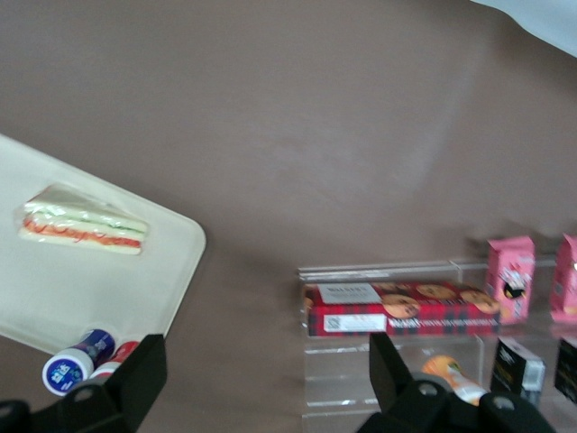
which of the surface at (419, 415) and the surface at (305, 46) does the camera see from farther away the surface at (305, 46)
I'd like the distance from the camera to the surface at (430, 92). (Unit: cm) ~50.6 centimetres
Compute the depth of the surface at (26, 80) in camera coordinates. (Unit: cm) ~47.8 centimetres
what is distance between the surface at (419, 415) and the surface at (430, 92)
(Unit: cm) ~51.0 centimetres
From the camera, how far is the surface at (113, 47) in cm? ~47.9 centimetres
